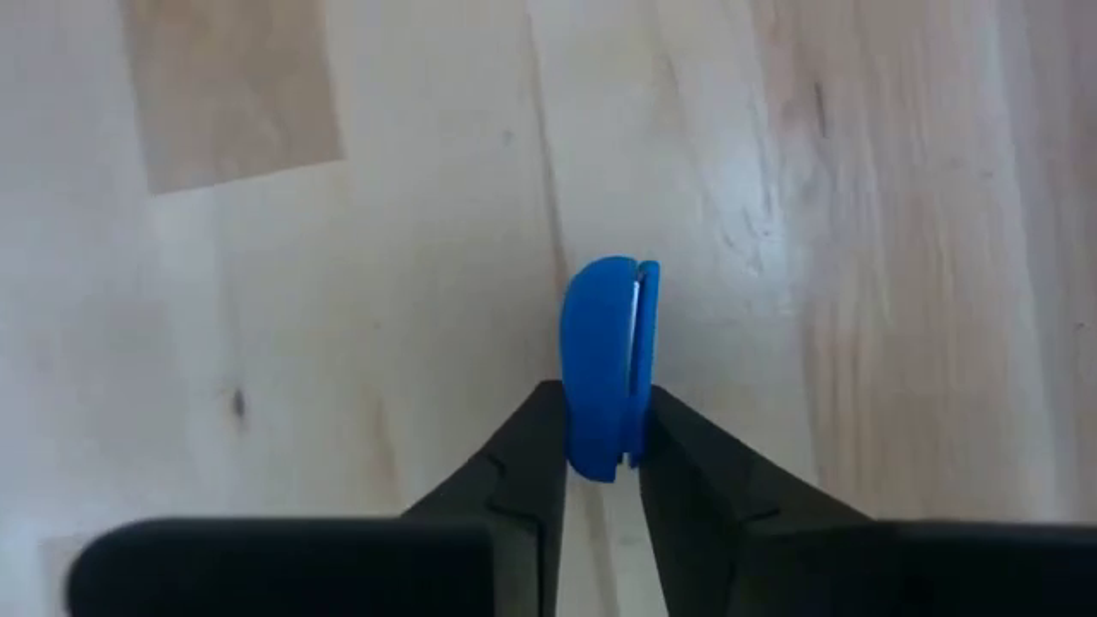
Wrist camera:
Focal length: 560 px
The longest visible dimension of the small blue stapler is 0.04 m.
